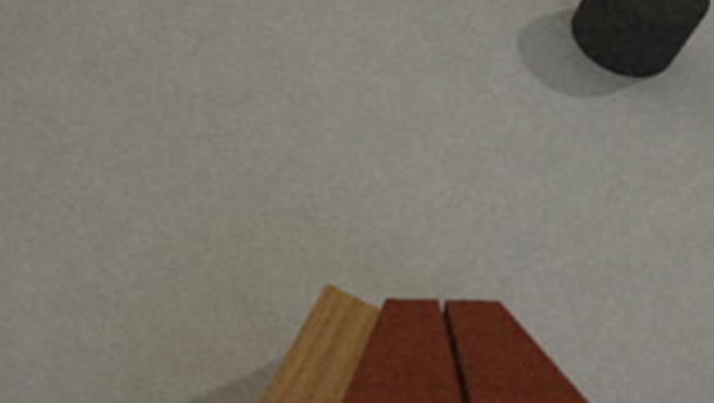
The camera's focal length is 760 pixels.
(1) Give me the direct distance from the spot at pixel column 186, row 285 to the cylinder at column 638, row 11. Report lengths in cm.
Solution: 13.3 centimetres.
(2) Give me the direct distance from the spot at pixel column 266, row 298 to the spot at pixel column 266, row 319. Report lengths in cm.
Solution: 0.5 centimetres.
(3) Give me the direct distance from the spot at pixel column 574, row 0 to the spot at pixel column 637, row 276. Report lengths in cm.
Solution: 9.3 centimetres.
